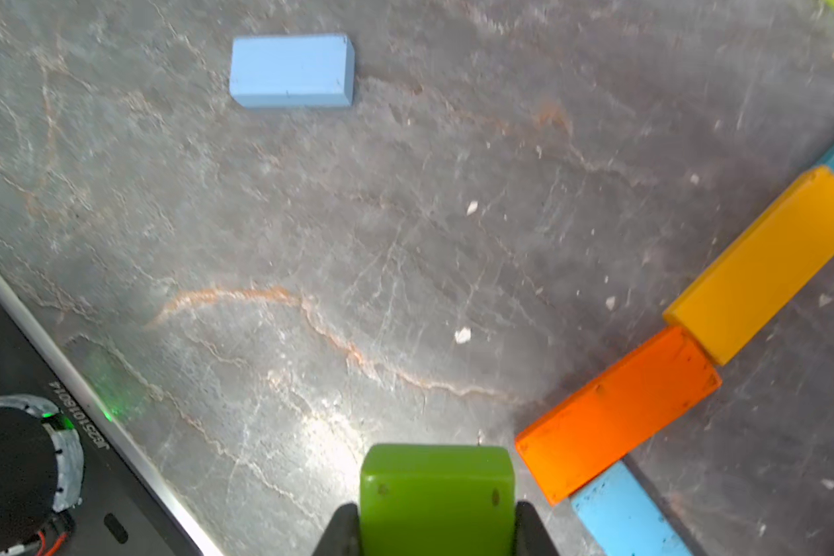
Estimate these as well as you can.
the orange block @ [663, 377] longest dimension = 0.090 m.
